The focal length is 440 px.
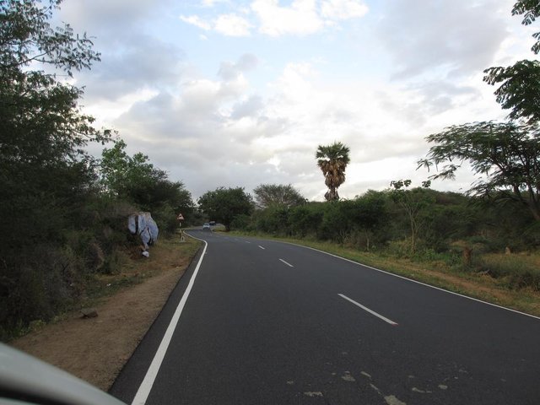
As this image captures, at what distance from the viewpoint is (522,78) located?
11.9 metres

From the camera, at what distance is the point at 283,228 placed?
50938mm

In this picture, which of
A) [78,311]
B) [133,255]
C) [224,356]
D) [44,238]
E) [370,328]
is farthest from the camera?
[133,255]

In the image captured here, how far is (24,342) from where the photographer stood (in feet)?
23.9

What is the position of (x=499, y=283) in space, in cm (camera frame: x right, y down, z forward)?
(803, 282, 1552)

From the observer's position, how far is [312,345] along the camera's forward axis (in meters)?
6.68

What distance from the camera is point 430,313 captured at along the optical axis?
9.48 m

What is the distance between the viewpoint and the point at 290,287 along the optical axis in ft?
40.7

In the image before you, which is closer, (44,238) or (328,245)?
(44,238)

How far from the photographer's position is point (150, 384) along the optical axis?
509cm

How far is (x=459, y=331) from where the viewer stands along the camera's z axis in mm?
7984

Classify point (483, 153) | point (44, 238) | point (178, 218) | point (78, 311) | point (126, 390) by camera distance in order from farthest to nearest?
point (178, 218) > point (483, 153) > point (44, 238) > point (78, 311) > point (126, 390)

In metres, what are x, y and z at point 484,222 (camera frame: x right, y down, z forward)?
(13.47, 1.24, 27.80)

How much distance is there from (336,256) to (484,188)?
874 cm

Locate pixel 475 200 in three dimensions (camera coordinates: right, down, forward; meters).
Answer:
(8.42, -0.09, 18.16)

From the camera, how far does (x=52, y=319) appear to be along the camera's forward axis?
912cm

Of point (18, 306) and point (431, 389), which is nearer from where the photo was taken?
point (431, 389)

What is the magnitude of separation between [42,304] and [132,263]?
9.72 meters

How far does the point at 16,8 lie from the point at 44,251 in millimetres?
5744

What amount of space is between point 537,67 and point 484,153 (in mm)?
4893

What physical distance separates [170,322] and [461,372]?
4993 mm

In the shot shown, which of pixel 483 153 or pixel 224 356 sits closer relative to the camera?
pixel 224 356

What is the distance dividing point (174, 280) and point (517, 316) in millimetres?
9539
